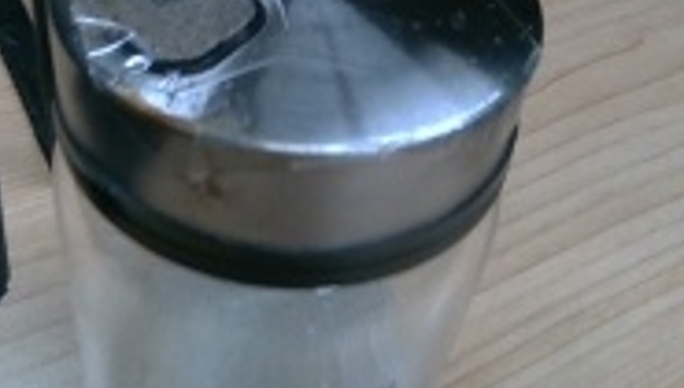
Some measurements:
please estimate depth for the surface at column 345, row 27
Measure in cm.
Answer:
About 6cm.
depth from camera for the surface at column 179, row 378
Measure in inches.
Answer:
Looks like 3in.
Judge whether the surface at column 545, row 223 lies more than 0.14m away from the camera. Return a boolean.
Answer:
true
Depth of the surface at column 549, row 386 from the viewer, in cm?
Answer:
15cm from the camera.
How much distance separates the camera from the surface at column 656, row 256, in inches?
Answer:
I'd say 7in.
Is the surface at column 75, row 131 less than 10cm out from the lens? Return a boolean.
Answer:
true
